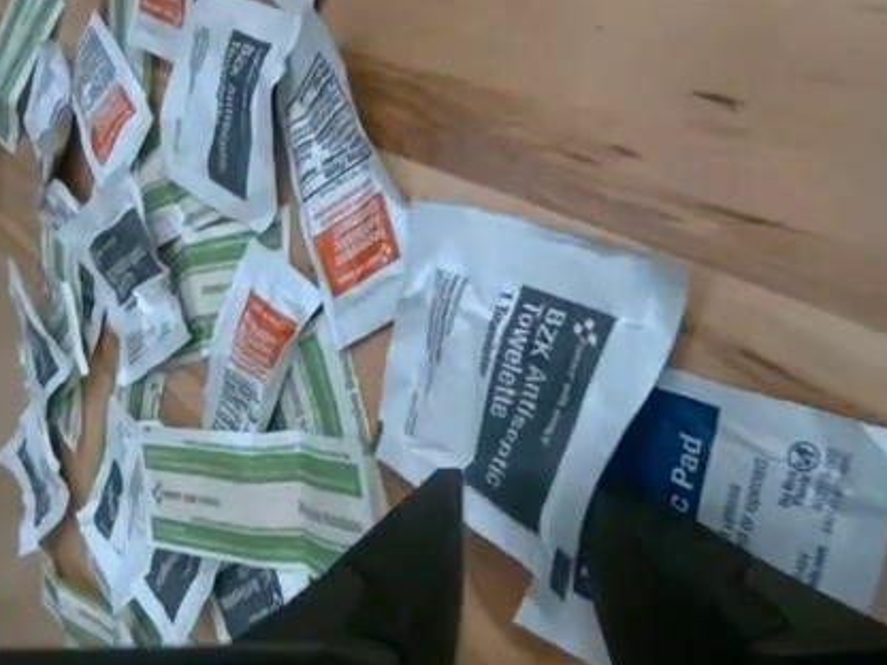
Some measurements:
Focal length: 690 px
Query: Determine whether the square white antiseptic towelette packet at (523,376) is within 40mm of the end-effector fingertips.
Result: yep
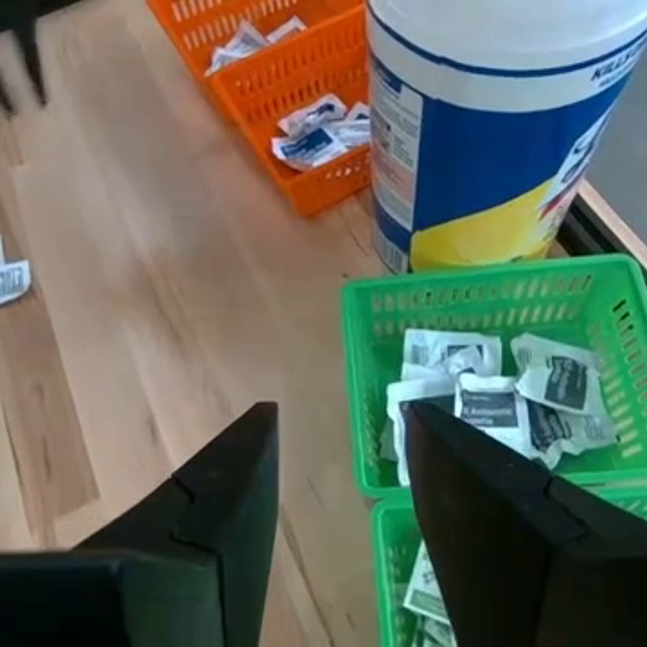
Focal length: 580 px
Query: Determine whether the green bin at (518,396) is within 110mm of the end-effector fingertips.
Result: nope
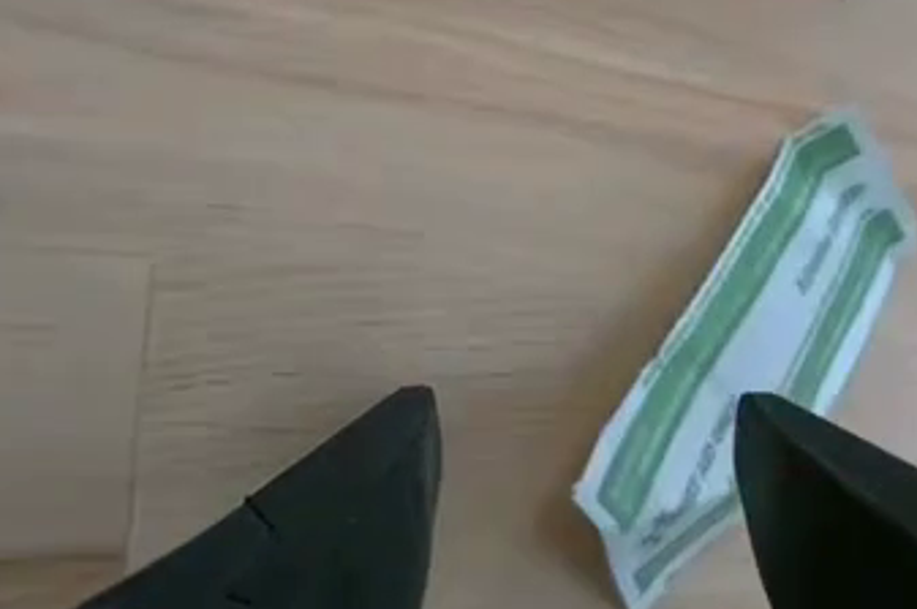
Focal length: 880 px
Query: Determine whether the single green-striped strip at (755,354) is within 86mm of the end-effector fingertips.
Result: yep
